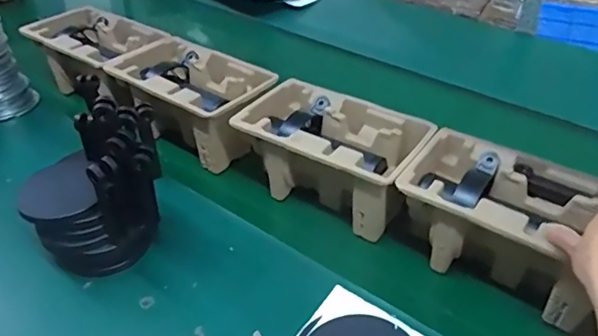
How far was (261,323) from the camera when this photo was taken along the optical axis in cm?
51.1

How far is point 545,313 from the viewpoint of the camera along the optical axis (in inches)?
20.11

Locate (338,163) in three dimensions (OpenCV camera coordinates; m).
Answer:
(0.044, -0.005, 0.558)

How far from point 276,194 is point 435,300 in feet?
0.791

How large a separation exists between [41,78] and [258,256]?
55.8 centimetres

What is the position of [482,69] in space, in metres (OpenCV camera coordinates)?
(0.443, -0.238, 1.207)

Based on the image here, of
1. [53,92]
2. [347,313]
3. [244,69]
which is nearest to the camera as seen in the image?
[347,313]

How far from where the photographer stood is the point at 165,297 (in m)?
0.537

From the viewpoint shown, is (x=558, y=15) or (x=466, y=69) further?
(x=558, y=15)

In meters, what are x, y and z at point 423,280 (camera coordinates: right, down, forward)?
(0.146, 0.132, 0.586)

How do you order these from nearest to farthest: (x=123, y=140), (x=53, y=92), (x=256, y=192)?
(x=123, y=140) < (x=256, y=192) < (x=53, y=92)

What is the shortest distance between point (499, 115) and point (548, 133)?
0.119 m

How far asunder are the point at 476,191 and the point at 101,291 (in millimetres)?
420

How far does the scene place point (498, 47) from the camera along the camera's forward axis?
1.188 m

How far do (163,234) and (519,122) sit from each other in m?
0.940

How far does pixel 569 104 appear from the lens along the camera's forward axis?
1078 millimetres

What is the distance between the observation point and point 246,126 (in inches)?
24.66

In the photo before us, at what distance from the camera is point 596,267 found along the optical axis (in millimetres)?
346

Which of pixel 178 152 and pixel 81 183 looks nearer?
pixel 81 183

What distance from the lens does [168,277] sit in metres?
0.557

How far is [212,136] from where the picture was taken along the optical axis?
0.669 metres

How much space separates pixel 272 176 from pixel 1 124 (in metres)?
0.485

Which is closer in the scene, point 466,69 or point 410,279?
point 410,279
